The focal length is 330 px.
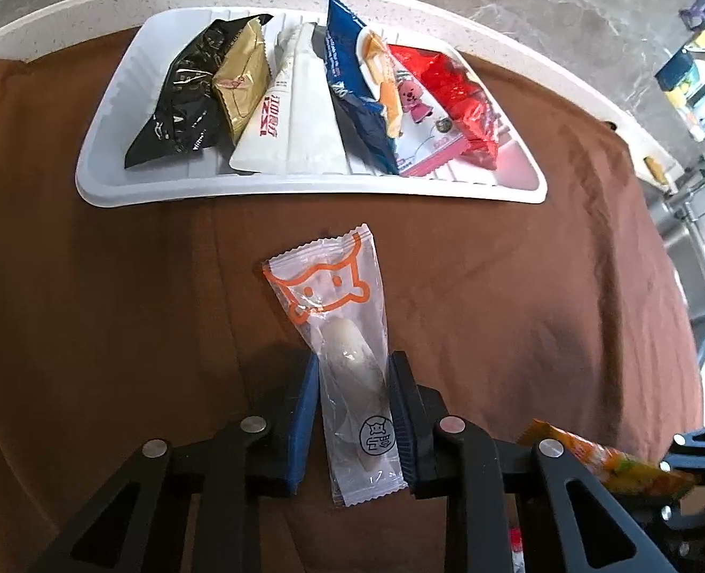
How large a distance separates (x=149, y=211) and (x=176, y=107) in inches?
2.02

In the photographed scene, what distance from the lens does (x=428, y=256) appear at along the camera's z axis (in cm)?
17.3

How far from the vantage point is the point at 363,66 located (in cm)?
15.7

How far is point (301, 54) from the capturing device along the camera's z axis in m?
0.146

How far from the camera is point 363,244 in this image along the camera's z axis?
5.27 inches

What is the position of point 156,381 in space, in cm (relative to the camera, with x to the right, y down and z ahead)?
(-7.7, 3.8, 11.0)

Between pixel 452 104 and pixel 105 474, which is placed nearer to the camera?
pixel 105 474

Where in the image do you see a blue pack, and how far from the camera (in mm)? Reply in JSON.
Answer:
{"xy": [356, 97], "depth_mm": 154}

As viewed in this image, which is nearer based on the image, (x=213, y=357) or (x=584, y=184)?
(x=213, y=357)

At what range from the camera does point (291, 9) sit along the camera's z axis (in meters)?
0.196

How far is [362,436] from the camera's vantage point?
0.116m

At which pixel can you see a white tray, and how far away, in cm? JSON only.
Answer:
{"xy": [110, 188], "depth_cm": 10.0}

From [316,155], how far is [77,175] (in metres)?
0.112

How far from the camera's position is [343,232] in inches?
6.34

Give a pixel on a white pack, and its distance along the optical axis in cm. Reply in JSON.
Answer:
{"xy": [287, 122], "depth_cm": 14.3}

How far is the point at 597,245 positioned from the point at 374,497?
28.0cm

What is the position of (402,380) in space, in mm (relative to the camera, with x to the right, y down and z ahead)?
(15, 29, 99)

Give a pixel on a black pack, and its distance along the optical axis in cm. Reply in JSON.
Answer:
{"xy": [185, 102], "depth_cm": 12.2}

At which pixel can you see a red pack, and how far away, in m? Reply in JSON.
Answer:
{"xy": [453, 90], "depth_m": 0.178}

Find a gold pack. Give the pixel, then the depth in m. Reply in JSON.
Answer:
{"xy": [241, 81], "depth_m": 0.131}

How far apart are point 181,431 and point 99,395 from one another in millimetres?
38

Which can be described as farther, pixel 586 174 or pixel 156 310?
pixel 586 174

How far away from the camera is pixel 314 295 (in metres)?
0.127
